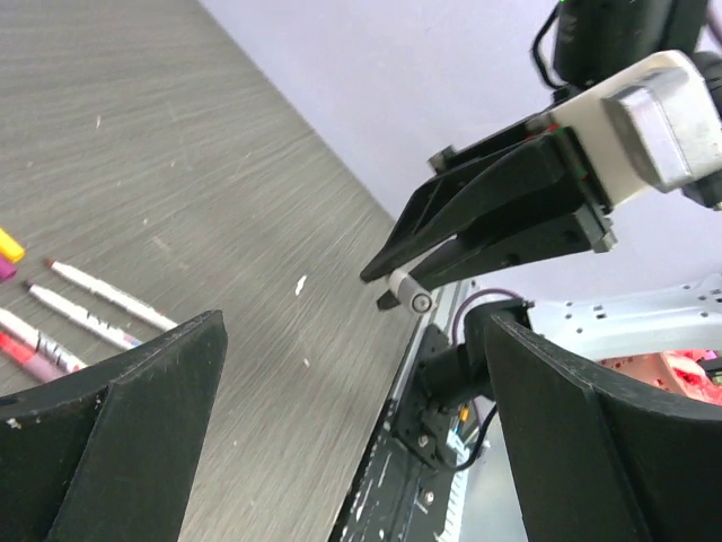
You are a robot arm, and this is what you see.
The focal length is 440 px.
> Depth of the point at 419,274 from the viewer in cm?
25.2 cm
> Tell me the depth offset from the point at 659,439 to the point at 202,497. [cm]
23.7 cm
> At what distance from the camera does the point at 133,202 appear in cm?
38.8 cm
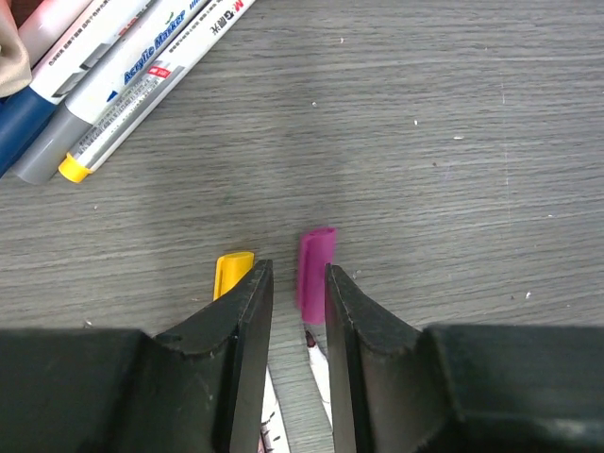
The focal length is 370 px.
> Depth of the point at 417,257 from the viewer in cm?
17.4 cm
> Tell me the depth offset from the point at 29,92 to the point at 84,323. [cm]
3.8 cm
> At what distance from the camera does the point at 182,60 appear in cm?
13.1 cm
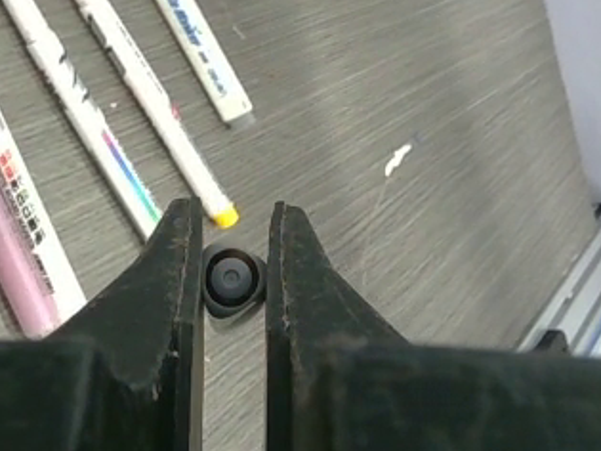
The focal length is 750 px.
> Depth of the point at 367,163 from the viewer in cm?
38.4 cm
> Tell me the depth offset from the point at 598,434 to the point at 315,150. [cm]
31.6 cm
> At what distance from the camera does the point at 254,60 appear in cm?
31.9 cm
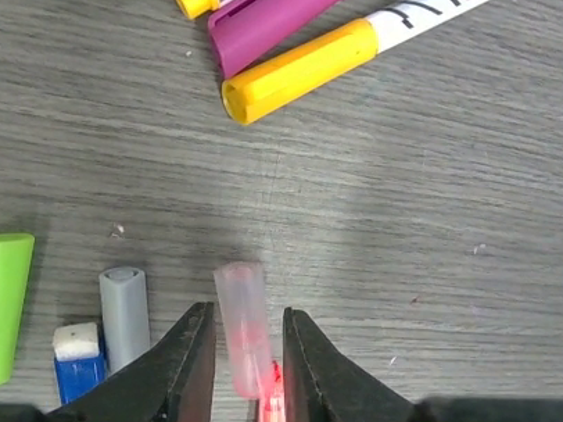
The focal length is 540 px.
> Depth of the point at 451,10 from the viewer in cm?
15.0 cm
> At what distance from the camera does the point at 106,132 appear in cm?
14.0 cm
